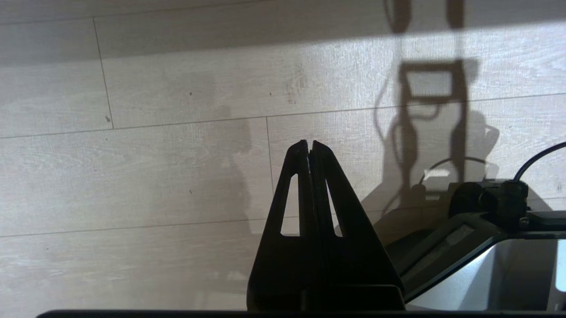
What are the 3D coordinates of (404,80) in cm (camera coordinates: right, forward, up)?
(21.1, 50.8, 14.4)

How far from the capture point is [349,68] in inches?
19.88

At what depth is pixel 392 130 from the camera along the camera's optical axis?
52.6cm

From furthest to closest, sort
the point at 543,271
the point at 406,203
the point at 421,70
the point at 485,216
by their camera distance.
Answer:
the point at 406,203, the point at 421,70, the point at 485,216, the point at 543,271

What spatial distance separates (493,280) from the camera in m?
0.312

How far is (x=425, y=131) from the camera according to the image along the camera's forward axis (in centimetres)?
52.6

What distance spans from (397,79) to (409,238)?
30.3 cm

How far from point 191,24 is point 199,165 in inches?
9.78

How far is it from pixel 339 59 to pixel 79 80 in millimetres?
467

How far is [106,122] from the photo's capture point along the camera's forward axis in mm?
528

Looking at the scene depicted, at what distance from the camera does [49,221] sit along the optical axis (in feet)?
1.859

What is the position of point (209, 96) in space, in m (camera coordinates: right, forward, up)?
(-0.135, 0.518, 0.116)

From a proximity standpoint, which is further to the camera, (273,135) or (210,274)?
(210,274)

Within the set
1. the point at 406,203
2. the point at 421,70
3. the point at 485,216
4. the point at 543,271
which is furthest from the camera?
the point at 406,203

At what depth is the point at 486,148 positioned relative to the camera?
53.0 cm

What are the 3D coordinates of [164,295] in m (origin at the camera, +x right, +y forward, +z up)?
(-0.251, 0.594, -0.279)

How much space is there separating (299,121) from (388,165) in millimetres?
187

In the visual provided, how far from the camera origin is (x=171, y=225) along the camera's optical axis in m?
0.565

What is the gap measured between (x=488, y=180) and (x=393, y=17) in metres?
0.349

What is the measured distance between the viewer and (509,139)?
1.725ft

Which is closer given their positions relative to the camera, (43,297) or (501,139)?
(501,139)

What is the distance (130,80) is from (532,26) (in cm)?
70.1

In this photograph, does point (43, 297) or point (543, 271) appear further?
point (43, 297)
